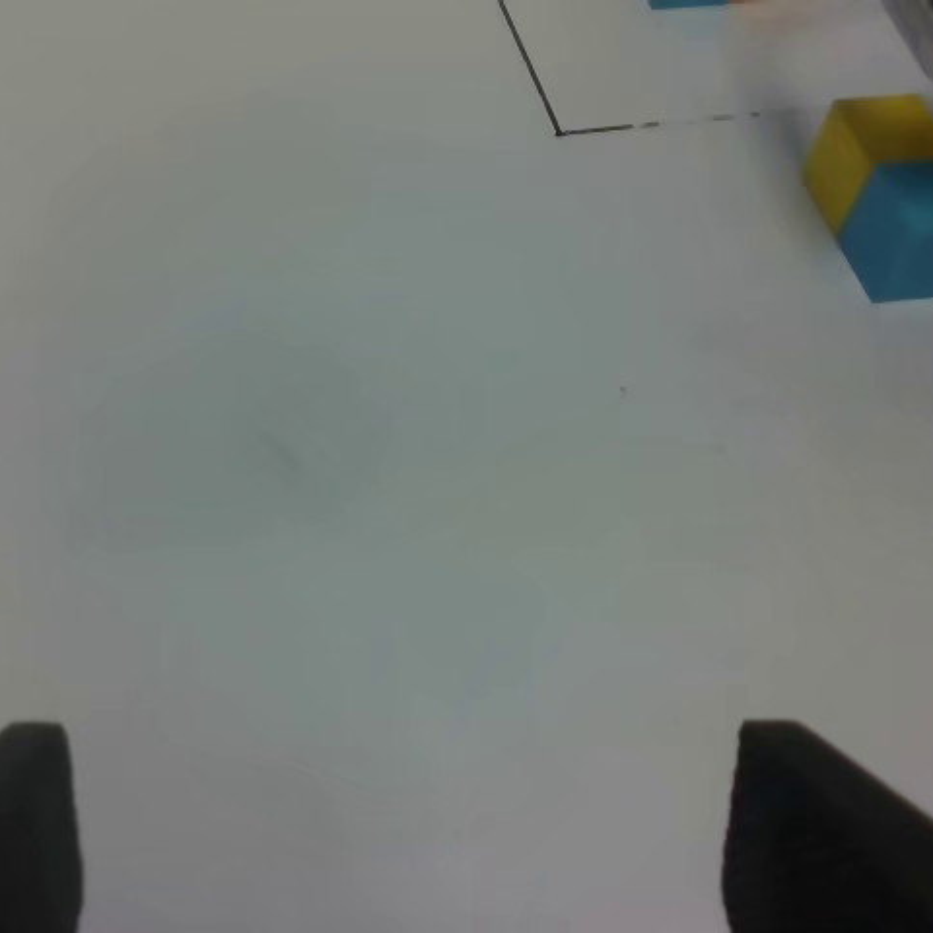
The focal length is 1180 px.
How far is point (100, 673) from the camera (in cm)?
36.8
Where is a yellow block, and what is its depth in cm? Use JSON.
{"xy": [869, 131], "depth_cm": 45.6}
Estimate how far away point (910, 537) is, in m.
0.40
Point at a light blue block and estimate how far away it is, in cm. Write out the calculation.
Position in the image: (918, 232)
Edge pixels: (912, 164), (920, 298)
Apparent size = √((920 − 912)² + (298 − 164)²) = 134 px
True size ≈ 5.0 cm
Depth = focal length × true size / apparent size = 1180 × 5.0 / 134 = 44.0 cm
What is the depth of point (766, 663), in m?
0.37
